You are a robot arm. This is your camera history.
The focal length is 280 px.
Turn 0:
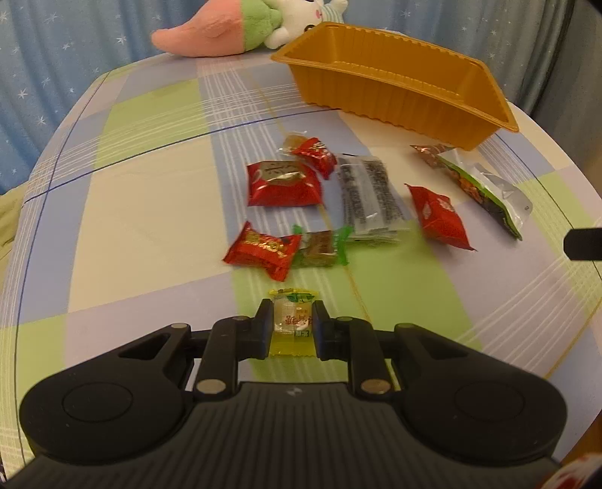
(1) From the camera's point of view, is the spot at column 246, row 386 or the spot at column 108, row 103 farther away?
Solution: It's the spot at column 108, row 103.
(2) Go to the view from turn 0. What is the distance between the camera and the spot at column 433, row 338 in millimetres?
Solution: The camera is 80mm from the spot at column 433, row 338.
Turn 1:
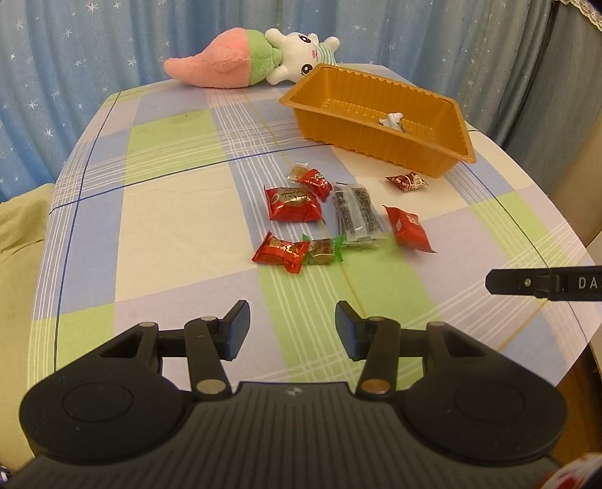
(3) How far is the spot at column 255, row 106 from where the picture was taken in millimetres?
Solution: It's roughly 473mm from the lens.
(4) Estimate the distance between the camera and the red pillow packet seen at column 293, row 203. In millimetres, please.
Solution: Approximately 280mm.
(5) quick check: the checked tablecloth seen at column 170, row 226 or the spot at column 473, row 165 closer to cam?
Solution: The checked tablecloth seen at column 170, row 226, by the look of it.
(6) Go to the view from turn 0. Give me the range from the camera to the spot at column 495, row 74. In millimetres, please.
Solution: It's 857mm away.
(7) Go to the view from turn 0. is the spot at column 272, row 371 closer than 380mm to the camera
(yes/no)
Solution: yes
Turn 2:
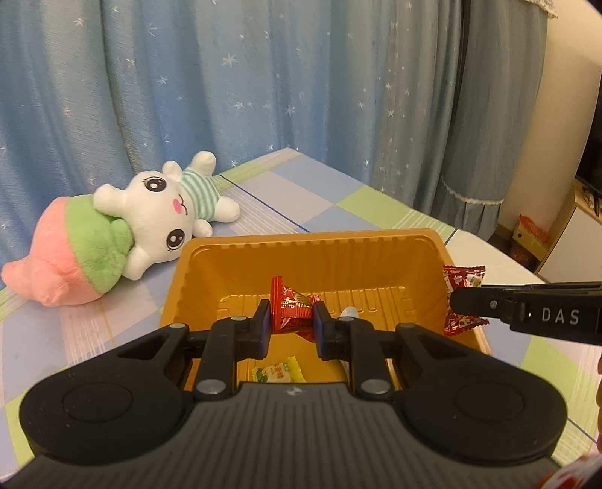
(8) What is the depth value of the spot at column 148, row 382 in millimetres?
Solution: Depth: 57mm.
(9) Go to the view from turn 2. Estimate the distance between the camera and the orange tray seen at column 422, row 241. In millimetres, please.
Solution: That's 281mm.
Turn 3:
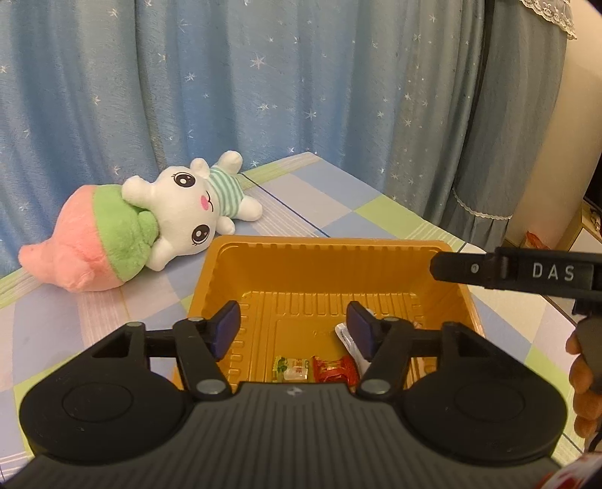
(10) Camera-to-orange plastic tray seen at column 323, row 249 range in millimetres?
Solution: Around 301mm.
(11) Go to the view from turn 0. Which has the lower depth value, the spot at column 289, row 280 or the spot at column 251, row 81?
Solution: The closer one is the spot at column 289, row 280.
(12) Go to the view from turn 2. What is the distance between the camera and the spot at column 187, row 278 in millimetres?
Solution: The depth is 254mm.
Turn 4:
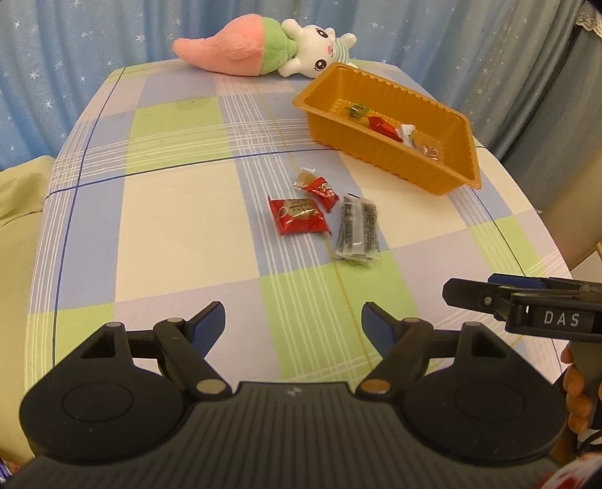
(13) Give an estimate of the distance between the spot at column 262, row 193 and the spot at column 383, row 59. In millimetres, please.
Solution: That's roughly 722mm.
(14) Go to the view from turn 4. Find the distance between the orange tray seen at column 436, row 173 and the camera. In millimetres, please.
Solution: Around 336mm.
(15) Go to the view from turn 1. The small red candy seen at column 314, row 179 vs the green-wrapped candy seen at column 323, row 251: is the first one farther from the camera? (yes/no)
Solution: yes
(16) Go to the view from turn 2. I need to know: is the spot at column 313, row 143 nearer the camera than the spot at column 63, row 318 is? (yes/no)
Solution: no
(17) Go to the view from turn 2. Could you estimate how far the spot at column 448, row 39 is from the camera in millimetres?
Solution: Its depth is about 805mm.
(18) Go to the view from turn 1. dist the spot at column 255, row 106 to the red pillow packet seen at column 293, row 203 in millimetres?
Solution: Looks like 292mm.
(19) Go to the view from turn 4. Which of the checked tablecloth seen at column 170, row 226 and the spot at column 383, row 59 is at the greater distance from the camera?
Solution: The spot at column 383, row 59, it's more distant.
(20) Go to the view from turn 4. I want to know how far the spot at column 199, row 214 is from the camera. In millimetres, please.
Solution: It's roughly 302mm from the lens.
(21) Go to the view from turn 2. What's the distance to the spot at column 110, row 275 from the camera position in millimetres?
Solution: Estimated at 281mm.
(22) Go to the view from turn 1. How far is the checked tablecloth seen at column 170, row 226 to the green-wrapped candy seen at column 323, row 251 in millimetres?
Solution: 169mm or so.
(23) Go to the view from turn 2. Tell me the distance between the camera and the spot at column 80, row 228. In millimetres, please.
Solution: It's roughly 255mm from the lens.
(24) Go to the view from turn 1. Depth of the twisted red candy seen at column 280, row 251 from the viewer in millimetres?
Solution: The twisted red candy seen at column 280, row 251 sits about 256mm away.
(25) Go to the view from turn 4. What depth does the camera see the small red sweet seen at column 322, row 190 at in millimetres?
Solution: I'd say 320mm.
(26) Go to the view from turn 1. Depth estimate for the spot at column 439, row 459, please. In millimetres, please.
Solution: Estimated at 35mm.
